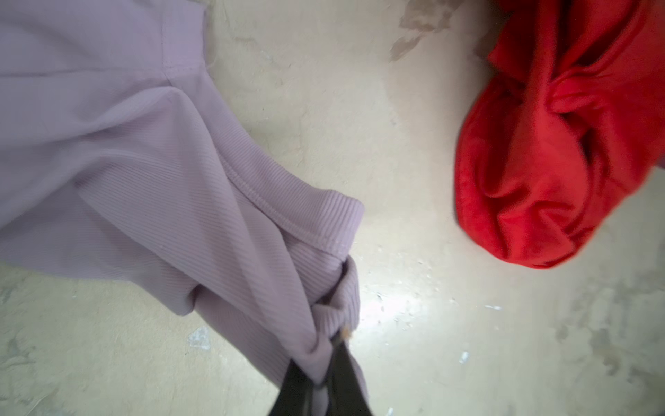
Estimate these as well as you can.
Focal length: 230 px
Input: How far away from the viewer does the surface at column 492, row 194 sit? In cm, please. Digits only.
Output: 19.0
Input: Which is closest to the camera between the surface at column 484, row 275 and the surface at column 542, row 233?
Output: surface at column 542, row 233
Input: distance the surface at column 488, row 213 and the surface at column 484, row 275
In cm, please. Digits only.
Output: 5.6
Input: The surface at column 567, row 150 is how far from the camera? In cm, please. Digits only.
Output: 15.5
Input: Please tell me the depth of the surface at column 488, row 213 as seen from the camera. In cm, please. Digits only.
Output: 19.9
